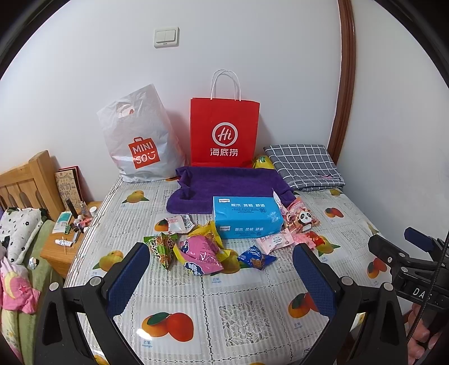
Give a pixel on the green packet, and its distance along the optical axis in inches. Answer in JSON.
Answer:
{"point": [162, 247], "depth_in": 12}
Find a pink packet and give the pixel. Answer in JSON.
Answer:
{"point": [200, 252]}
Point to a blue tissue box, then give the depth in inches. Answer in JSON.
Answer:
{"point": [247, 217], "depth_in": 14}
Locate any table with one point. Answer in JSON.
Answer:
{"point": [241, 314]}
